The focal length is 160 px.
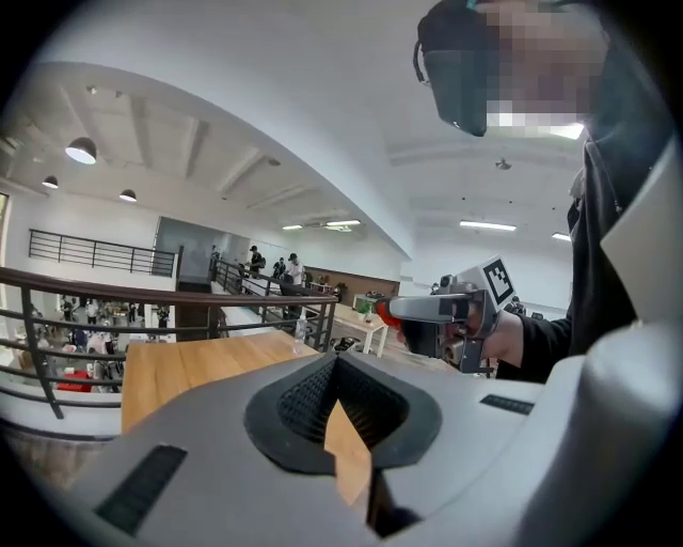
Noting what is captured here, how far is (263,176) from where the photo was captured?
3137 mm

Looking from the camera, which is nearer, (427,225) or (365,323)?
(365,323)

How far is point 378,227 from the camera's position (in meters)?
2.145

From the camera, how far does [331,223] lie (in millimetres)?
4244

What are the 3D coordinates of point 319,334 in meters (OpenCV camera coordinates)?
(-0.219, 0.614, 1.640)

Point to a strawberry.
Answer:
(381,313)

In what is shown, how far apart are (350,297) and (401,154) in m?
3.861

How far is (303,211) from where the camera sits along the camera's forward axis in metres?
4.572

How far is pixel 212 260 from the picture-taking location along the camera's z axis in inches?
174.87

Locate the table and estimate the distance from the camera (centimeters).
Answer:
(204, 369), 46.0 centimeters

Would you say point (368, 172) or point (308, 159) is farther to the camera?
point (368, 172)

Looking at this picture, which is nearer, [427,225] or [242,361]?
[242,361]

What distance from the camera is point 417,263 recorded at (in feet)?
12.603

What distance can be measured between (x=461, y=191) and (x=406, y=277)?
2317 mm

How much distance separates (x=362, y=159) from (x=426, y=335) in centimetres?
198.0

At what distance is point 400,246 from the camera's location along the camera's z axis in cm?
290.2

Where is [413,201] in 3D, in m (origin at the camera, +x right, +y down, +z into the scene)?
(1.518, -1.569, 3.016)

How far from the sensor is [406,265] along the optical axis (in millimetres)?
3995

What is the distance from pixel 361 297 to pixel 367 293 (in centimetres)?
25.8
